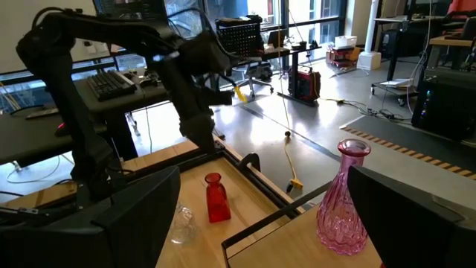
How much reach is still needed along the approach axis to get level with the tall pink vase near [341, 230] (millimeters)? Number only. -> 141
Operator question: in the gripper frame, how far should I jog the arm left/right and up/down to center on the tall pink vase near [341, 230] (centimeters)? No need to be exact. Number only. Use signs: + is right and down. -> 11, 16
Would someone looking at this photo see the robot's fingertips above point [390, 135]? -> no
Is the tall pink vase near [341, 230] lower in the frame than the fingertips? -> yes
